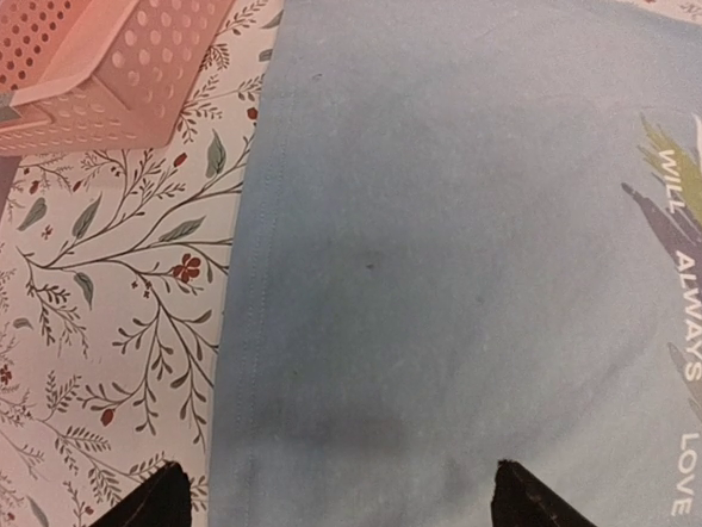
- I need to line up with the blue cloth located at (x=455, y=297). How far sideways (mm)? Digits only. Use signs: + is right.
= 51
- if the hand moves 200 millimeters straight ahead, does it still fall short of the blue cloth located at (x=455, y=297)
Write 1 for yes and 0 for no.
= 0
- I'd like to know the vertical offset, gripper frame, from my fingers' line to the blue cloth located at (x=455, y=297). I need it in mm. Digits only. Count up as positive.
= 5
